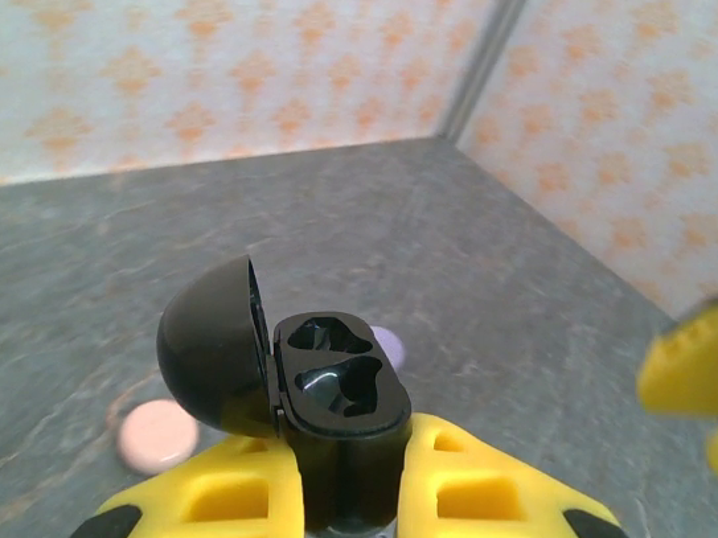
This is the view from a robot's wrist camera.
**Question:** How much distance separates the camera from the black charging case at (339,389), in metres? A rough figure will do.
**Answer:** Approximately 0.10 m.

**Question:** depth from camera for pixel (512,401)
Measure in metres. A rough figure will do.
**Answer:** Approximately 0.49 m.

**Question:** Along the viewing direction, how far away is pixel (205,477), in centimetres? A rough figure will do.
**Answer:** Approximately 7 cm.

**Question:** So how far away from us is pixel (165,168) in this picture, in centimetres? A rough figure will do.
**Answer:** Approximately 58 cm.

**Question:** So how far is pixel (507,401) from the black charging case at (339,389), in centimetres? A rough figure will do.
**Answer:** Approximately 42 cm.

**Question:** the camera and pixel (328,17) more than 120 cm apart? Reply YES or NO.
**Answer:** NO.

